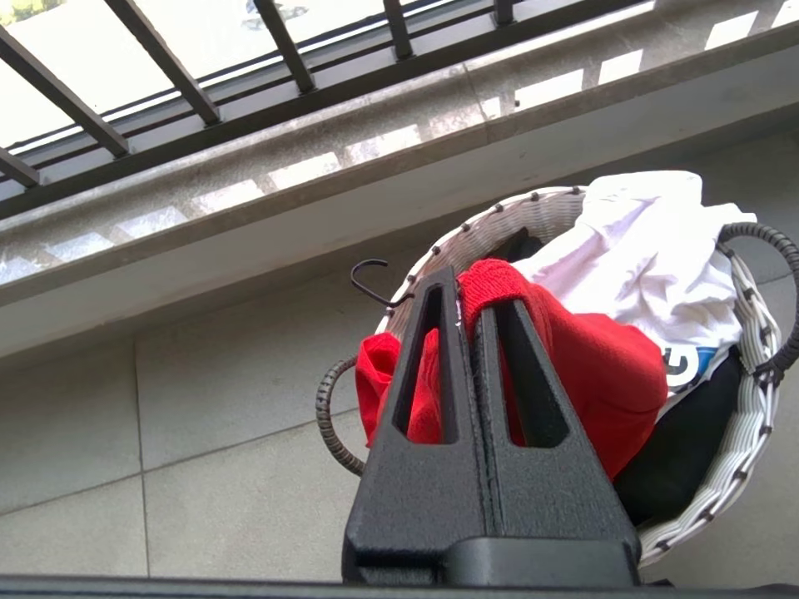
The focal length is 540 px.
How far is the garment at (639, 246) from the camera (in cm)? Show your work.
Physical span ~ 19.1 cm
Endpoints: (585, 193), (736, 341)
Span in the image = sqrt((736 - 585)**2 + (341 - 193)**2) = 211 px
Depth = focal length * physical span / span in the image = 540 * 19.1 / 211 = 48.9 cm
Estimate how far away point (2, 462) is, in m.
0.955
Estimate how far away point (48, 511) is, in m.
0.910
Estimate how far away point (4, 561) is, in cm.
89.6
